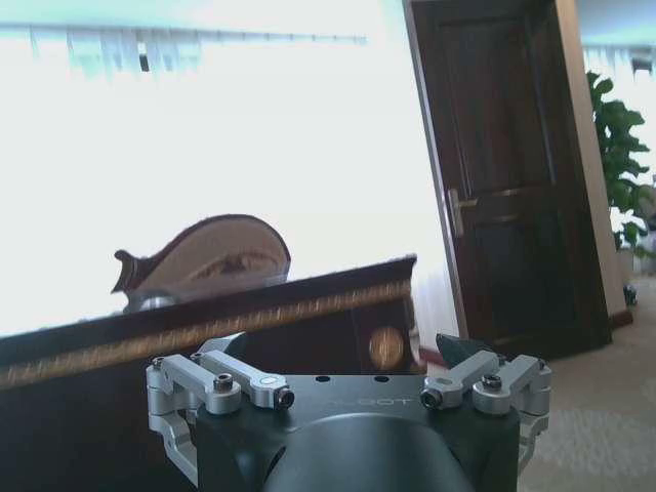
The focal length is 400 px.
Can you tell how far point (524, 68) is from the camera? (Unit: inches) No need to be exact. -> 78 inches
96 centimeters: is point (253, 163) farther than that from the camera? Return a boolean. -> true
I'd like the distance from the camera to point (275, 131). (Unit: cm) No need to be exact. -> 230 centimeters
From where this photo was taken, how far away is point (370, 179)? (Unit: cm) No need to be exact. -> 242 centimeters
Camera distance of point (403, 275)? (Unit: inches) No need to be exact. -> 20 inches
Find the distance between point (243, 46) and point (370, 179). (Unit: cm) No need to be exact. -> 106 centimeters
